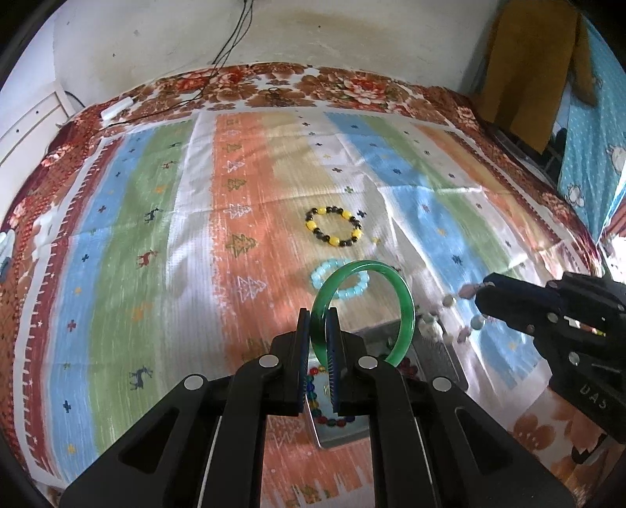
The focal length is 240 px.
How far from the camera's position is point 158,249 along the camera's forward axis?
27.9 cm

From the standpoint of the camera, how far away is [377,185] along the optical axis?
0.423m

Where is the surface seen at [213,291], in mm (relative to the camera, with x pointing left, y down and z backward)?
(120, 39, -260)

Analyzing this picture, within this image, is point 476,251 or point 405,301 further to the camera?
point 476,251

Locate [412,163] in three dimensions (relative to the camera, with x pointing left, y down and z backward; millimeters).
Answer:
(-229, -225, -513)

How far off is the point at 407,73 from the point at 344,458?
4.403 feet

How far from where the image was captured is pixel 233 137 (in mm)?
475

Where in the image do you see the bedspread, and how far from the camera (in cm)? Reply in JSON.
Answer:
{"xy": [137, 203], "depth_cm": 32.3}

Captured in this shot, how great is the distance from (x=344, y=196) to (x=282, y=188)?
0.341 ft

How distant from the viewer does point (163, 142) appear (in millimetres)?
445

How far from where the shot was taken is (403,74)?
2.787 feet

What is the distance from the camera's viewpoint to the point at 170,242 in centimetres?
28.9

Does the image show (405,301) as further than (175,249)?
No

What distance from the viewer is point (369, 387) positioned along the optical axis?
0.068 meters

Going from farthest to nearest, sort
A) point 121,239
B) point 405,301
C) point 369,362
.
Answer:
point 121,239, point 405,301, point 369,362

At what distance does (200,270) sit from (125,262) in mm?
125

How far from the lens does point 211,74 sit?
66.3cm

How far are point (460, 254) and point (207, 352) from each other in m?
0.399
